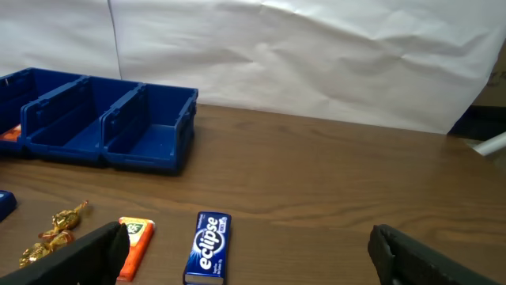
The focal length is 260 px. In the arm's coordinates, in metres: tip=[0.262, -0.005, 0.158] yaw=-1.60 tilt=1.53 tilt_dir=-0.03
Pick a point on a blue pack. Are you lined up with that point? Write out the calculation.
Blue pack: at (206, 265)
Where the gripper would land if it went straight down: below the image
Offset right in the image ≈ -0.026 m
Offset up in the image ≈ 0.079 m
Image right, in the arm's axes = (cos(yaw), sin(yaw)) = (cos(-1.60), sin(-1.60)) = (-0.029, -1.000)
Image up, in the arm's axes = (-sin(yaw), cos(yaw)) = (1.000, -0.029)
Move = offset right × image right + offset up × image up = -0.026 × (-0.029, -1.000) + 0.079 × (1.000, -0.029) = (0.080, 0.024) m
Target = tip + move = (0.262, -0.005) + (0.080, 0.024) = (0.342, 0.019) m
Length of the move = √(0.080² + 0.024²) = 0.084 m
Lined up (within 0.02 m)? 0.084 ≥ 0.02, so no
